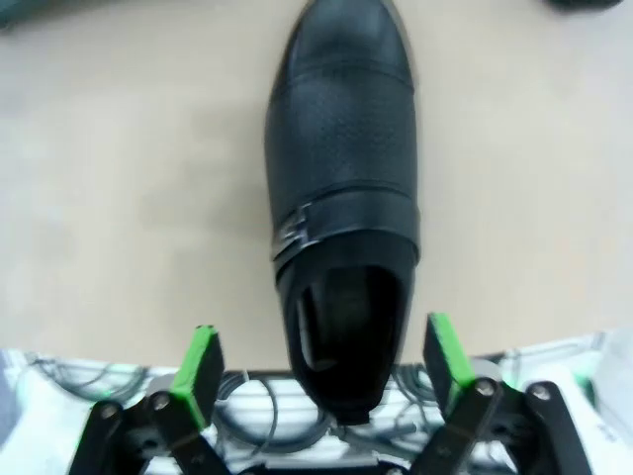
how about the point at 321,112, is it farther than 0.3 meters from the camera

No.

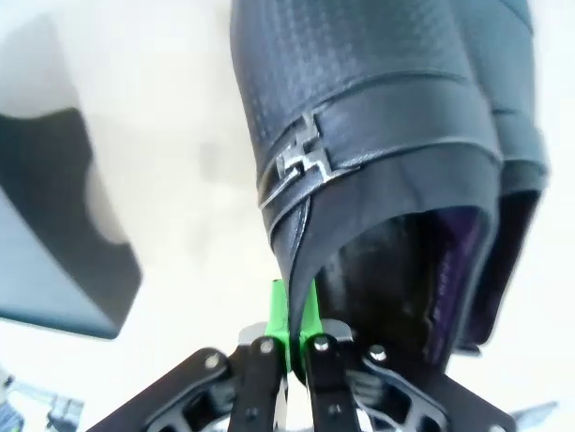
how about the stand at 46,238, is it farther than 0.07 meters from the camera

Yes.

